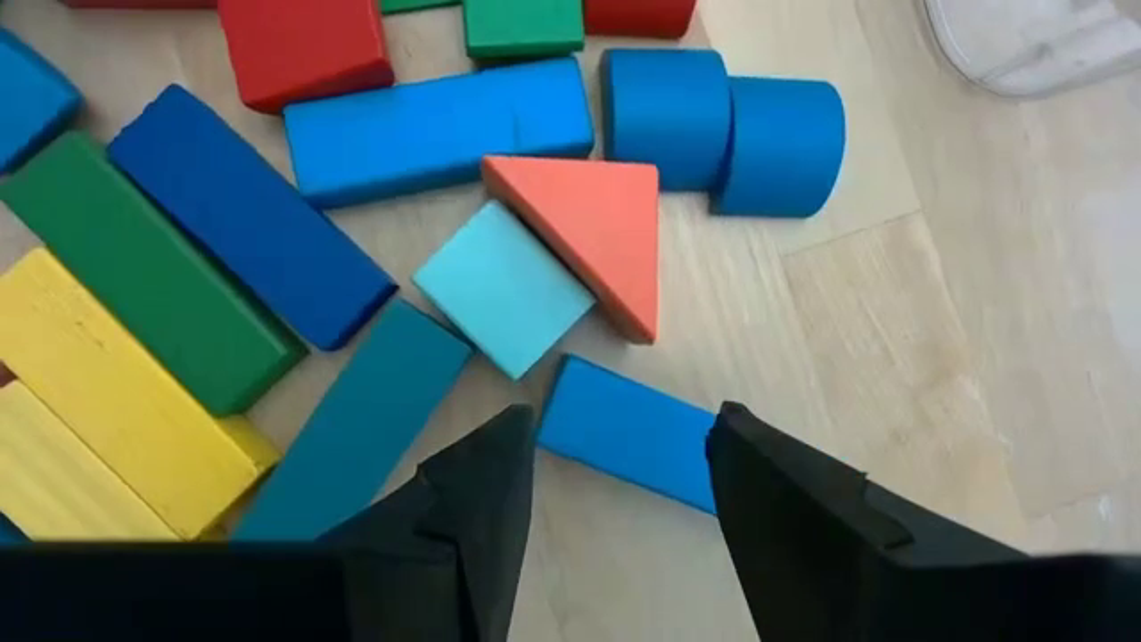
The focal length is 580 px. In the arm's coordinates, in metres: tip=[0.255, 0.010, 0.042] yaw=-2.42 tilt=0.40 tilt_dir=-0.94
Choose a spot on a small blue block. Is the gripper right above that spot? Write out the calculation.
Small blue block: pixel (623, 430)
Spot straight below the gripper: (609, 403)
Offset right in the picture ≈ 0.003 m
Offset up in the picture ≈ -0.007 m
Picture right, in the arm's axes = (cos(yaw), sin(yaw)) = (cos(-2.42), sin(-2.42)) = (-0.751, -0.661)
Picture up, in the arm's axes = (-sin(yaw), cos(yaw)) = (0.661, -0.751)
Move = offset right * picture right + offset up * picture up = 0.003 * (-0.751, -0.661) + (-0.007) * (0.661, -0.751) = (-0.007, 0.003) m
New position = tip + move = (0.255, 0.010) + (-0.007, 0.003) = (0.248, 0.013) m
Length of the move = sqrt((-0.007)^2 + 0.003^2) = 0.008 m
Lined up (within 0.02 m)? 0.008 < 0.02, so yes
